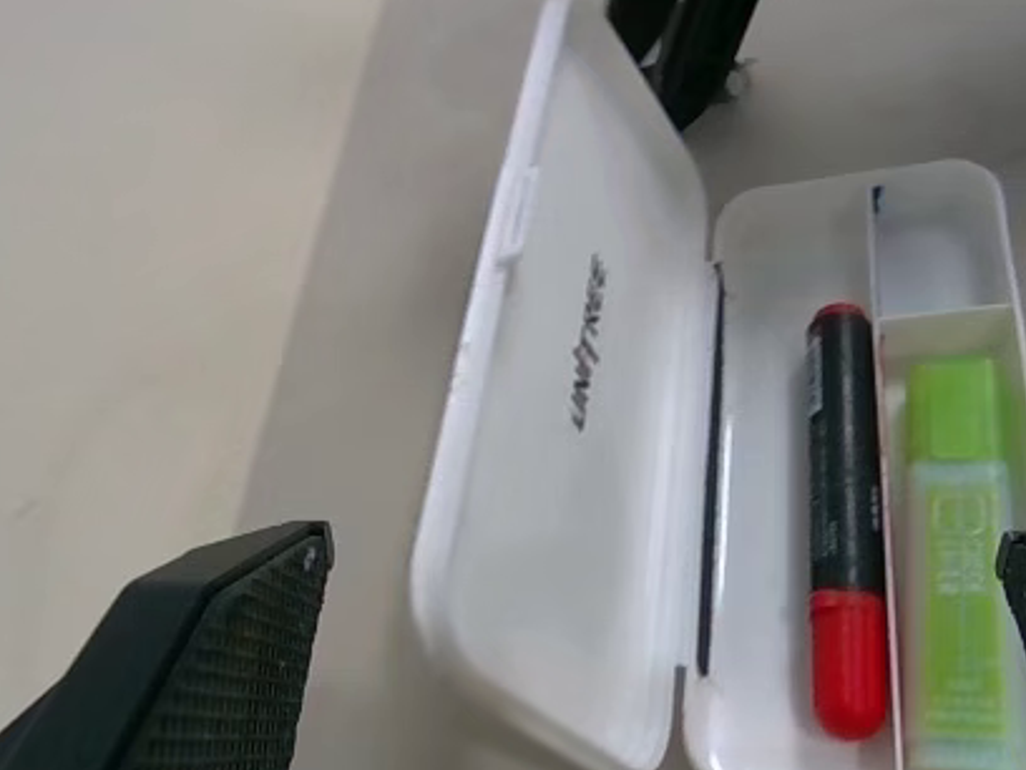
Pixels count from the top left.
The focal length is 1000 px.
How wide is the red marker where the fingers would close on it?
17 mm
Depth estimate for the red marker, please.
A. 242 mm
B. 639 mm
C. 393 mm
A. 242 mm
